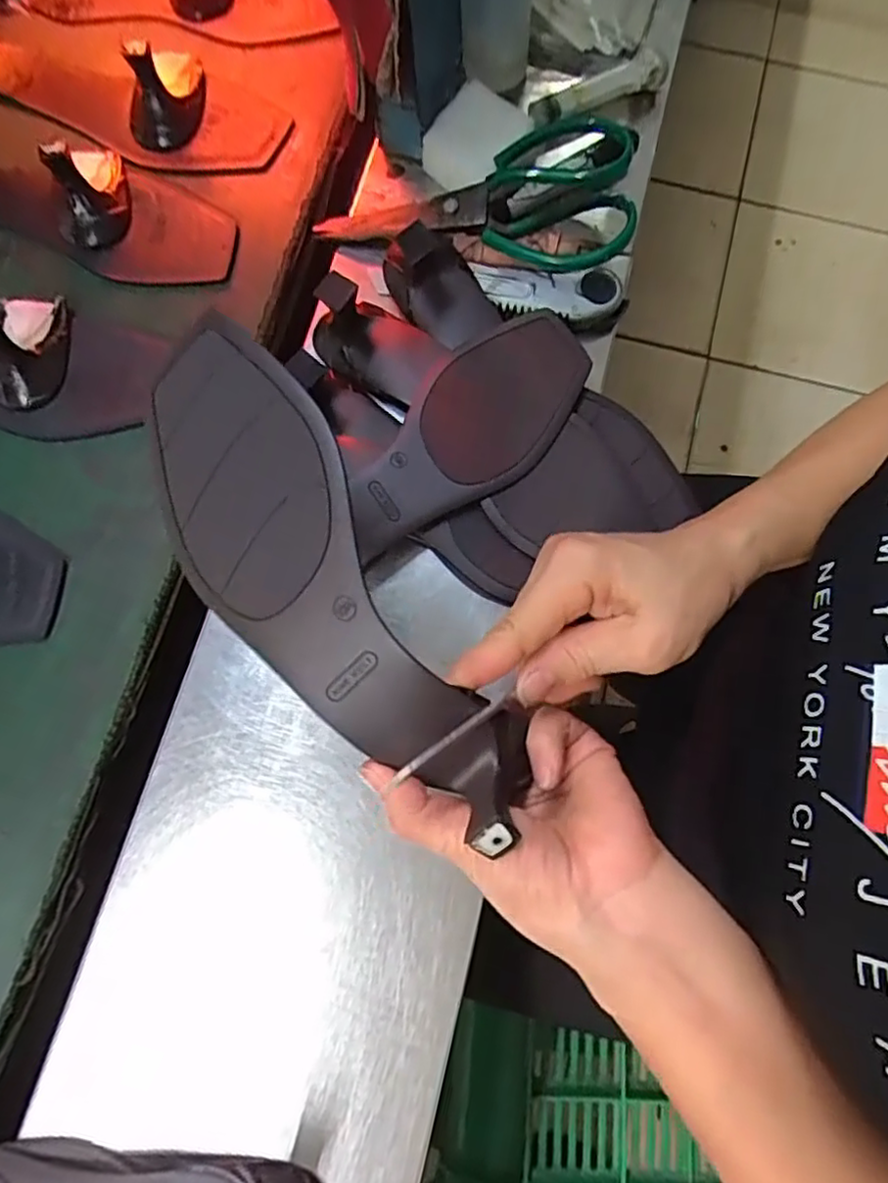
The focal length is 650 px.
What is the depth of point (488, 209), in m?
0.410
